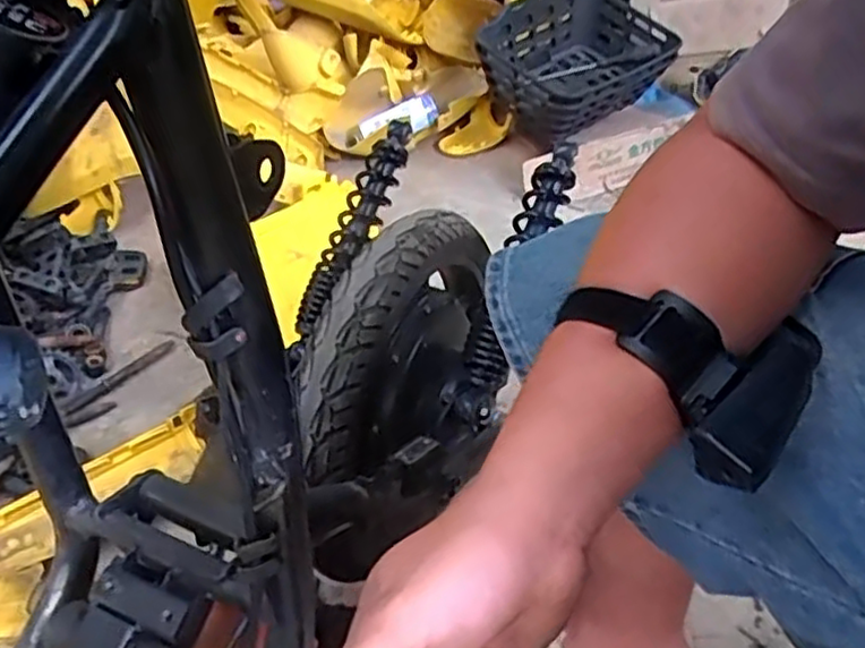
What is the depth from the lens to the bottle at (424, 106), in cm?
152.1
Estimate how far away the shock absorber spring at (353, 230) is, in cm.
79.8
